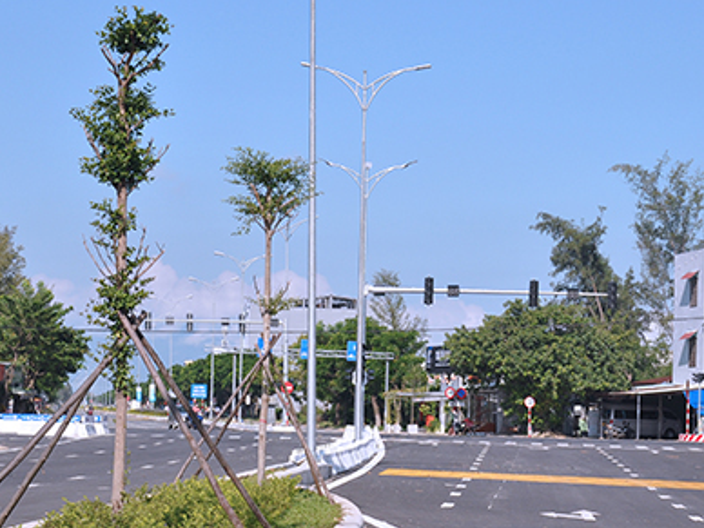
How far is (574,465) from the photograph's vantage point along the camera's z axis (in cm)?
3559

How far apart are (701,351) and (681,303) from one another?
18.1 feet

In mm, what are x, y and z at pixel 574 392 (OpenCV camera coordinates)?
(14607, 8464, 76182)

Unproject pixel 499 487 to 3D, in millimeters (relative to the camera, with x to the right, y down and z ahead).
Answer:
(3256, 4913, 25485)

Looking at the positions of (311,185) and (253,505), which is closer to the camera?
(253,505)

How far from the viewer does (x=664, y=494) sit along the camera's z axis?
24.5m

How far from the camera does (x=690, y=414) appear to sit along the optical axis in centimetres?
7262

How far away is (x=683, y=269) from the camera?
74968 mm

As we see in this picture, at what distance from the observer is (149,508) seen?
11.1 meters

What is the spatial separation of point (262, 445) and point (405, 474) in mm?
12292

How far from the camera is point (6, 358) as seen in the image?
7715cm

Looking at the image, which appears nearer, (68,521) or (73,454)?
(68,521)

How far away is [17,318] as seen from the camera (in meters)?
76.4

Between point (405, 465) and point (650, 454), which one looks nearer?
point (405, 465)

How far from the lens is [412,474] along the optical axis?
2875 centimetres

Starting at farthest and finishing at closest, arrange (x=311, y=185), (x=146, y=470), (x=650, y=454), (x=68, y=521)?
(x=650, y=454), (x=146, y=470), (x=311, y=185), (x=68, y=521)

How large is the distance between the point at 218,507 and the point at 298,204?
6.35 metres

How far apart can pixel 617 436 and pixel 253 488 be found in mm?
68124

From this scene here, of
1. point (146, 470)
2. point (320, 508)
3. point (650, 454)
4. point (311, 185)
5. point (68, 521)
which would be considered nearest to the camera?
point (68, 521)

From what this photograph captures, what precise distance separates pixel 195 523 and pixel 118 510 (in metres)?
0.69

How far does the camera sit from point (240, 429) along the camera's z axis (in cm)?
6921

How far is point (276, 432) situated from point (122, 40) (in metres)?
53.0

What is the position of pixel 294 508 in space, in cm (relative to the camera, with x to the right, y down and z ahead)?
(-73, 313, 1482)
